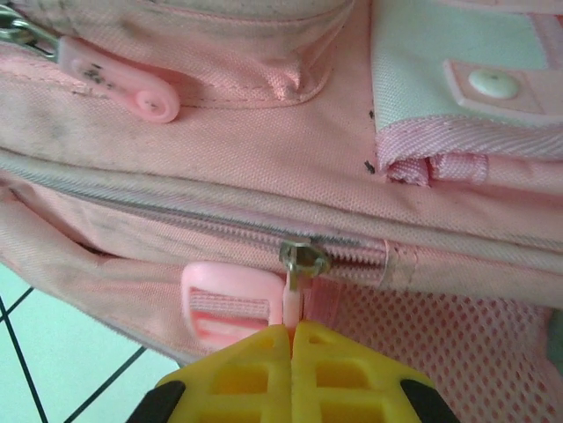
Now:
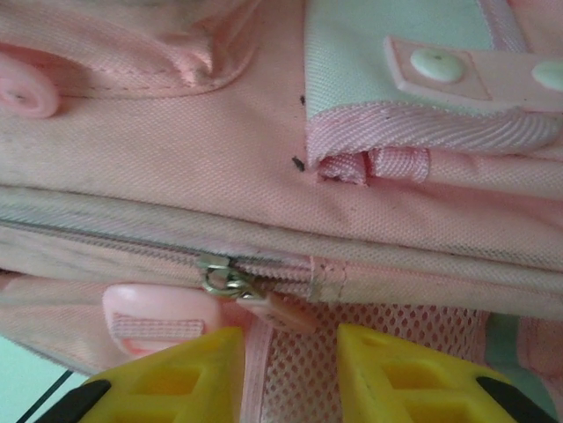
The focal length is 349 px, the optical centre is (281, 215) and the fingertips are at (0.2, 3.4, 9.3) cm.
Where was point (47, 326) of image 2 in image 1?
[129, 301]
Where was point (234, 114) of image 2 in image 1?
[316, 123]
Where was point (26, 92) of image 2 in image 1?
[159, 101]
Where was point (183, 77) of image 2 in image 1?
[275, 92]
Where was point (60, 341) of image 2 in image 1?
[137, 317]
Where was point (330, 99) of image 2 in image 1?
[398, 113]
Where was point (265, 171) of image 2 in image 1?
[342, 171]
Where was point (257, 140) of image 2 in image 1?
[335, 146]
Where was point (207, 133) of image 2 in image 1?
[294, 137]
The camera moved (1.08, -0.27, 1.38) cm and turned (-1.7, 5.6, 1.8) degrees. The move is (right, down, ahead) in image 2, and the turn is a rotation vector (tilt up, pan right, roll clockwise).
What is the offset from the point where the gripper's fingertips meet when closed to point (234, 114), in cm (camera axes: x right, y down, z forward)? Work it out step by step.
Same point in image 1: (316, 123)
Lens distortion: small
With the camera's turn undone = (316, 123) rotated by (1.7, -5.6, -1.8) degrees = (279, 112)
Disparity in x = 279 - 234 = 45 px
Pixels from centre = 279 - 281 = -2 px
Depth = (focal length * move right - pixels from centre * move ahead) / disparity = (349 * 1.08 - (-2) * 1.38) / 45 = (376.92 - (-2.76)) / 45 = 379.68 / 45 = 8.4 cm
Right of the camera = (x - centre x) * depth / focal length = (234 - 281) * 8.4 / 349 = -1.1 cm
Down from the camera = (y - centre y) * depth / focal length = (114 - 215) * 8.4 / 349 = -2.4 cm
Offset = (right, down, depth) - fingertips = (-1.1, -2.4, 8.4) - (0.2, 3.4, 9.3) = (-1.3, -5.8, -0.9) cm
Would closing now pinch that exact spot? no
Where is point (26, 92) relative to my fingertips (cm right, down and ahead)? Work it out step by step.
Same point in image 1: (159, 101)
Lens distortion: small
With the camera's turn undone = (159, 101) rotated by (1.7, -5.6, -1.8) degrees = (114, 89)
Disparity in x = 114 - 26 = 88 px
Pixels from centre = 114 - 281 = -167 px
Depth = (focal length * move right - pixels from centre * move ahead) / disparity = (349 * 1.08 - (-167) * 1.38) / 88 = (376.92 - (-230.46)) / 88 = 607.38 / 88 = 6.9 cm
Right of the camera = (x - centre x) * depth / focal length = (26 - 281) * 6.9 / 349 = -5.0 cm
Down from the camera = (y - centre y) * depth / focal length = (92 - 215) * 6.9 / 349 = -2.4 cm
Offset = (right, down, depth) - fingertips = (-5.0, -2.4, 6.9) - (0.2, 3.4, 9.3) = (-5.2, -5.8, -2.4) cm
Would closing now pinch that exact spot? no
